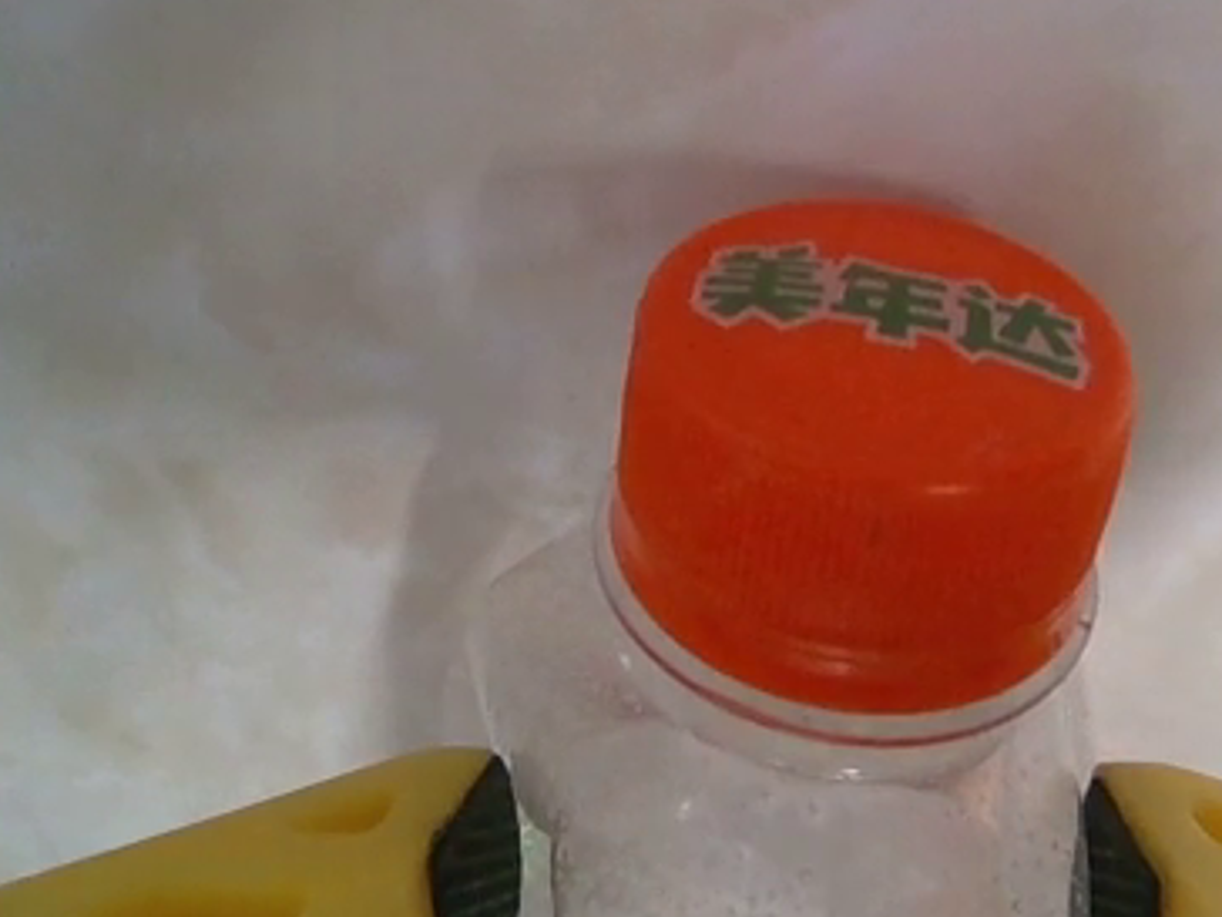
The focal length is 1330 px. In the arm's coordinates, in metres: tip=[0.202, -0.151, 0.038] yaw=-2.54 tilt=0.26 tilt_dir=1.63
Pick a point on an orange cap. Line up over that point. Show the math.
Orange cap: pixel (871, 394)
Spot straight below the gripper: (798, 819)
Gap right in the picture ≈ 0.004 m
Gap up in the picture ≈ 0.041 m
Picture right, in the arm's axes = (cos(yaw), sin(yaw)) = (cos(-2.54), sin(-2.54)) = (-0.824, -0.566)
Picture up, in the arm's axes = (-sin(yaw), cos(yaw)) = (0.566, -0.824)
Move = gap right × picture right + gap up × picture up = 0.004 × (-0.824, -0.566) + 0.041 × (0.566, -0.824) = (0.020, -0.036) m
New position = tip + move = (0.202, -0.151) + (0.020, -0.036) = (0.222, -0.187) m
Distance to move = √(0.020² + (-0.036)²) = 0.041 m
Lined up already (within 0.02 m)? 0.041 ≥ 0.02, so no
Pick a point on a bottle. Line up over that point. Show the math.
Bottle: pixel (783, 710)
Spot straight below the gripper: (798, 819)
Gap right in the picture ≈ 0.000 m
Gap up in the picture ≈ 0.025 m
Picture right, in the arm's axes = (cos(yaw), sin(yaw)) = (cos(-2.54), sin(-2.54)) = (-0.824, -0.566)
Picture up, in the arm's axes = (-sin(yaw), cos(yaw)) = (0.566, -0.824)
Move = gap right × picture right + gap up × picture up = 0.000 × (-0.824, -0.566) + 0.025 × (0.566, -0.824) = (0.014, -0.021) m
New position = tip + move = (0.202, -0.151) + (0.014, -0.021) = (0.216, -0.172) m
Distance to move = √(0.014² + (-0.021)²) = 0.025 m
Lined up already (within 0.02 m)? 0.025 ≥ 0.02, so no
